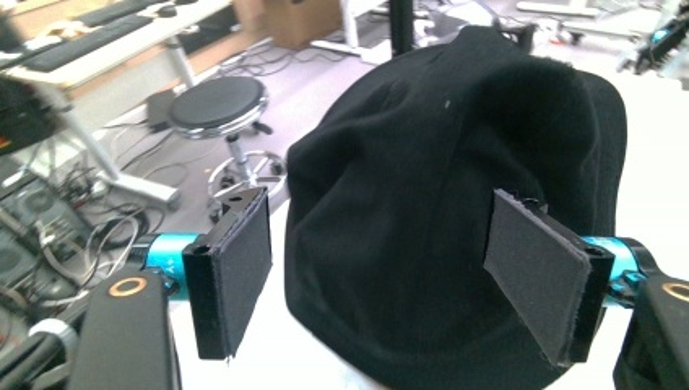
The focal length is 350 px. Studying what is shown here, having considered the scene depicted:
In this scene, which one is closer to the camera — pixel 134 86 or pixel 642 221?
pixel 642 221

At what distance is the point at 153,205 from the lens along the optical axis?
4.841 ft

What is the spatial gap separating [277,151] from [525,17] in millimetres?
2003

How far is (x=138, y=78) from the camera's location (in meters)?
1.56

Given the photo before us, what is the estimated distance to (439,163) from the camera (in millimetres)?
161

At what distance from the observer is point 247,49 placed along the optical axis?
2.64 meters

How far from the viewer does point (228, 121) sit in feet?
3.34

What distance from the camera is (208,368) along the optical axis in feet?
1.16

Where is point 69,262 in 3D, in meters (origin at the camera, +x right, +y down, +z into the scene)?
(-1.007, 0.252, 1.282)

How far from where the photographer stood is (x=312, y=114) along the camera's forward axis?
1.82 metres

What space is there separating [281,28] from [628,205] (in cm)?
245.6

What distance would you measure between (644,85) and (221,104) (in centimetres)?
100.7

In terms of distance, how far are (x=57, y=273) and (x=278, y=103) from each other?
1268 mm

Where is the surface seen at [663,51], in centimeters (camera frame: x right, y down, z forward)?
(38.7, -17.2, 42.2)

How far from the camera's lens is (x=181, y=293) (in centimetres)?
7.6

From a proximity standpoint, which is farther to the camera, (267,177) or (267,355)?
(267,177)

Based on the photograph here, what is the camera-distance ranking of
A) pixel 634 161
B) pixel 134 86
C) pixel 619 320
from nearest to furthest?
1. pixel 619 320
2. pixel 634 161
3. pixel 134 86
